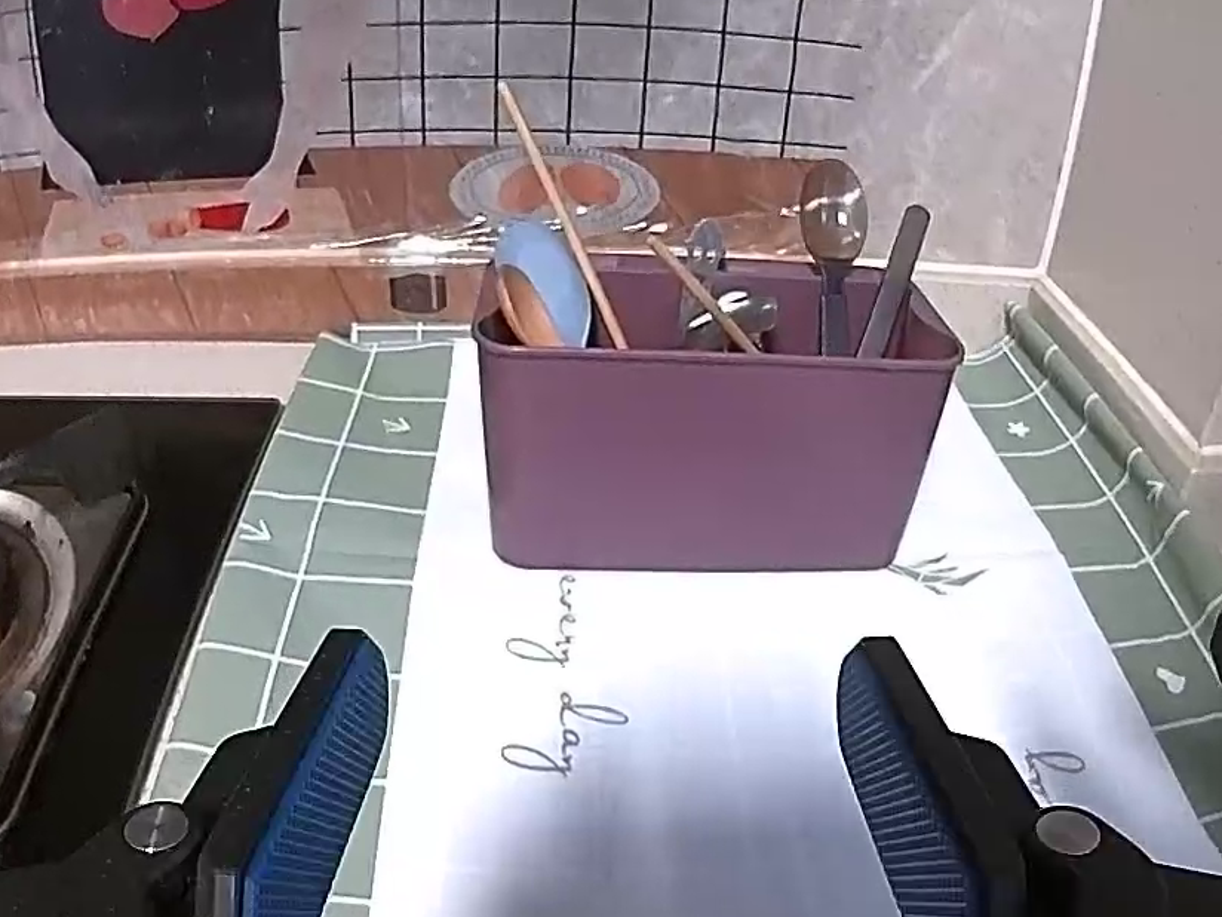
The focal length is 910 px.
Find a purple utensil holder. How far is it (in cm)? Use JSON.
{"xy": [650, 453], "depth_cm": 35.0}
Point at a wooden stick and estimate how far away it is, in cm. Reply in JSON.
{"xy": [617, 319], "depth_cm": 39.9}
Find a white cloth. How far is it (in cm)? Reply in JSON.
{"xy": [625, 861], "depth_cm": 27.0}
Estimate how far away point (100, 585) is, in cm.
34.1
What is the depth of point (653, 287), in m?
0.395
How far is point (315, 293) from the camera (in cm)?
52.0
